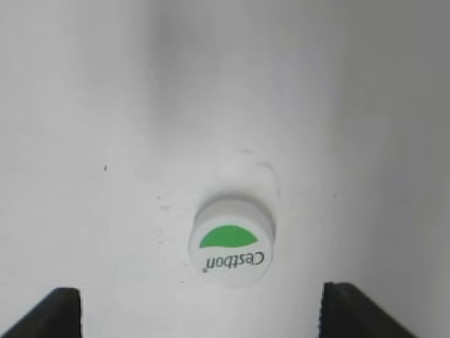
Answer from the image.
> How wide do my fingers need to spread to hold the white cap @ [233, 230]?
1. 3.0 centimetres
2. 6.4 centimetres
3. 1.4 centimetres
1
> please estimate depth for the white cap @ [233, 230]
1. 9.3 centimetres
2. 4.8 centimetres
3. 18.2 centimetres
3
